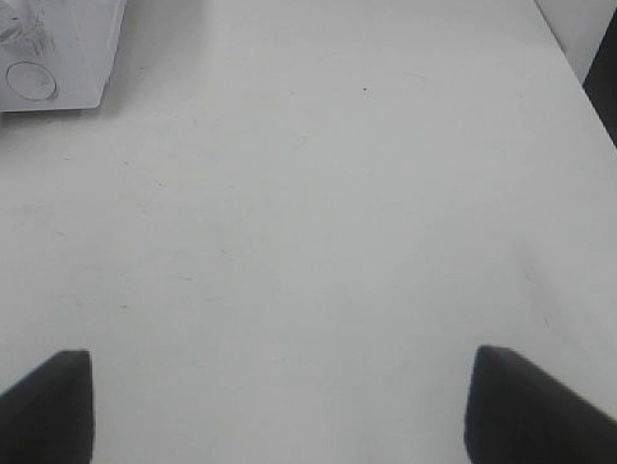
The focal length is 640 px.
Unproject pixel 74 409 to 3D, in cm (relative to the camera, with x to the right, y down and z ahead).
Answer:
(-3.9, 3.0, 10.6)

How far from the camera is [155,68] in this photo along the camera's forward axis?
56.5cm

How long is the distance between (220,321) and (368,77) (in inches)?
10.66

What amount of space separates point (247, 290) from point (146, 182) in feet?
0.418

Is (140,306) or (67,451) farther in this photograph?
(140,306)

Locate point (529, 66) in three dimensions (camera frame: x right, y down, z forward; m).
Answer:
(0.192, -0.145, 0.570)

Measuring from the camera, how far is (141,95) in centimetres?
54.2

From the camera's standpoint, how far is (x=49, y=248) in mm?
435

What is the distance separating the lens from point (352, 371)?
0.378m

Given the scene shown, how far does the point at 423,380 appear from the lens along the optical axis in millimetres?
376

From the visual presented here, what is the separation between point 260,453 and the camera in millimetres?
347

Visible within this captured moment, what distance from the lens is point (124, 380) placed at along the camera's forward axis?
1.225 feet

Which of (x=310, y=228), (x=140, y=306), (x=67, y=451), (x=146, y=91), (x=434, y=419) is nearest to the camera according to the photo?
(x=67, y=451)

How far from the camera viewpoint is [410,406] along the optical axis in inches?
14.37

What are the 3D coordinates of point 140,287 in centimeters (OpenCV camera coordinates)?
(-11.0, 3.6, 41.5)

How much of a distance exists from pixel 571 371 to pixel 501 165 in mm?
170

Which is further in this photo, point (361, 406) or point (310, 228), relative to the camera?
point (310, 228)

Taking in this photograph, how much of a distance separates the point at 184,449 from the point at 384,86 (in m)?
0.344

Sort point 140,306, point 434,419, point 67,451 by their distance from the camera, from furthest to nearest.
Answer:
point 140,306 → point 434,419 → point 67,451

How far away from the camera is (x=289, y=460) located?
34.4 centimetres

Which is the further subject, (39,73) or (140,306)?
(39,73)

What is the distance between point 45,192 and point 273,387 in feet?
0.764

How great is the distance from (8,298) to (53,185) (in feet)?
0.332
